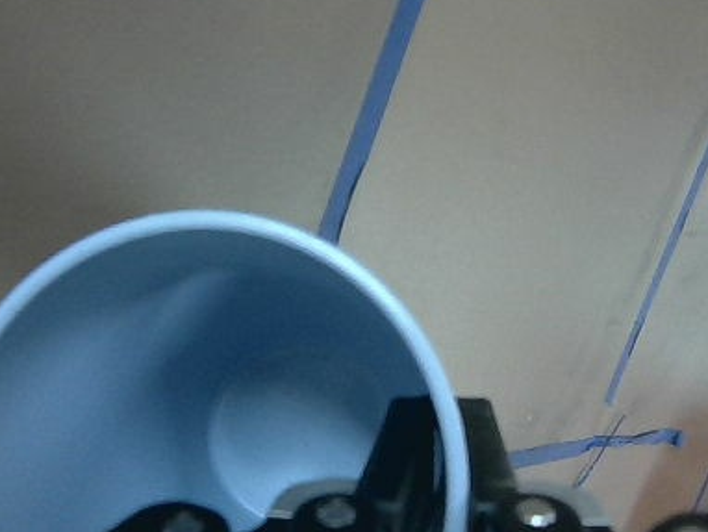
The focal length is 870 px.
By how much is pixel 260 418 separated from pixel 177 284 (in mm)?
65

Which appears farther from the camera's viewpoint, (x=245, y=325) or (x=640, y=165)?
(x=640, y=165)

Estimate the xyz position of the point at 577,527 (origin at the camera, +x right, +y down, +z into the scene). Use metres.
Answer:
(0.028, 0.033, 0.111)

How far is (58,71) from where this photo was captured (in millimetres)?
178

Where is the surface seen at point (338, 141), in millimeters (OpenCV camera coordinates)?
(-4, -35, 242)

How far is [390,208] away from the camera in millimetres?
269

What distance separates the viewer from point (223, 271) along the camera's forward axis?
170 millimetres

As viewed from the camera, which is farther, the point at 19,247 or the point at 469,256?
the point at 469,256

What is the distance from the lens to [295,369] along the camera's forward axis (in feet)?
0.724

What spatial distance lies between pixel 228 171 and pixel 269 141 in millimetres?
14

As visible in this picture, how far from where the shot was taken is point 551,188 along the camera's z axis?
0.331m

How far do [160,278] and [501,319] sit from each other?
0.669ft

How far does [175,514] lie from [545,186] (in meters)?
0.244

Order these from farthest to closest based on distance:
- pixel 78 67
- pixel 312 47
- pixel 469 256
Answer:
pixel 469 256
pixel 312 47
pixel 78 67

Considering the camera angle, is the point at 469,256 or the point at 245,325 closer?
the point at 245,325

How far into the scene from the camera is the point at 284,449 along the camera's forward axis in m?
0.224

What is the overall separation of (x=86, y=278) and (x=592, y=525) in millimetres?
88

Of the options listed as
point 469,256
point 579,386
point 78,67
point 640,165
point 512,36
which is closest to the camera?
point 78,67

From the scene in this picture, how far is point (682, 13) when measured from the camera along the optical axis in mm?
353

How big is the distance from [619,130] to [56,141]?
242 mm

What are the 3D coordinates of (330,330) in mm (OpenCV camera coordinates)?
(-5, 15, 207)

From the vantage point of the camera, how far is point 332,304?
0.181m

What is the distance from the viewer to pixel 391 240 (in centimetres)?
27.5
